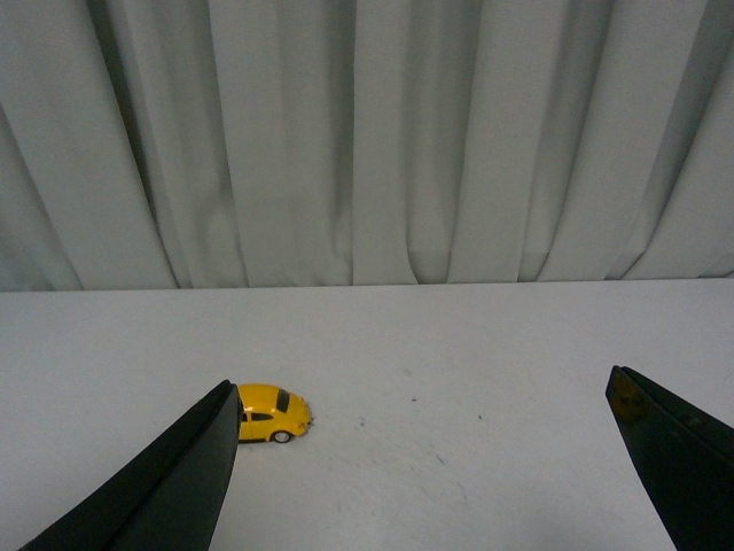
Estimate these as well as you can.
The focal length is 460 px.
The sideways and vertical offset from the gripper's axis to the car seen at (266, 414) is 8.7 centimetres to the left and 19.8 centimetres down.
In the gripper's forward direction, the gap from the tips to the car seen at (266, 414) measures 17.9 centimetres.
